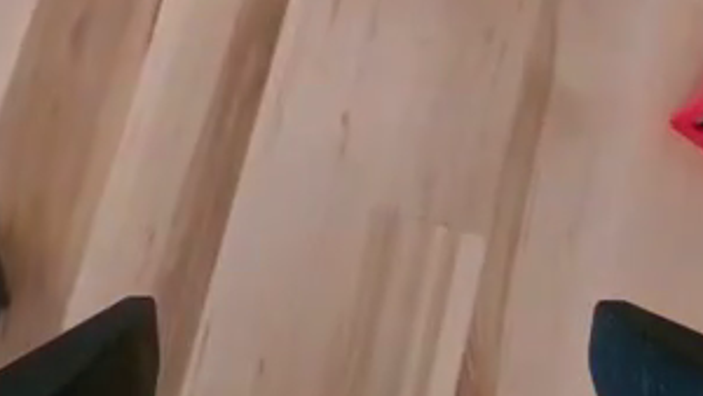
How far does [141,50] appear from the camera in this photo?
26.9 cm

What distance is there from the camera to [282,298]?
0.840 ft

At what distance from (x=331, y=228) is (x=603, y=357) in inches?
6.50

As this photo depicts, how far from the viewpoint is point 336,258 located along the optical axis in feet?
0.855

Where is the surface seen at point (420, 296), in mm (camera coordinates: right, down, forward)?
(23, 34, 260)

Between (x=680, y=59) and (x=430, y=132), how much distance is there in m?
0.098

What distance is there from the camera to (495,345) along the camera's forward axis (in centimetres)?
25.9

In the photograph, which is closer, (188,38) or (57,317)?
(57,317)

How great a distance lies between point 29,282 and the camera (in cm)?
24.9

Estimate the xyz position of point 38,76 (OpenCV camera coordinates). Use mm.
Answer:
(-112, -43, 264)

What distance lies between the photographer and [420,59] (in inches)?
10.93

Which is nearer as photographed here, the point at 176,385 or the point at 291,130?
the point at 176,385

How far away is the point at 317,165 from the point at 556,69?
0.094m

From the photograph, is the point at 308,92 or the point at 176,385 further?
the point at 308,92

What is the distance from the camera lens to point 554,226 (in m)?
0.270

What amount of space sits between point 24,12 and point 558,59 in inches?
7.66

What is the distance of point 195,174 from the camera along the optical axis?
0.859 feet

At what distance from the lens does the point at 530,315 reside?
0.263 metres

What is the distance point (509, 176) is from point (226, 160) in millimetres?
100

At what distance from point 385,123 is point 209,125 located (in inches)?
2.45

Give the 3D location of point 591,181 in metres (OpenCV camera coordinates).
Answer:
(0.084, -0.006, 0.274)
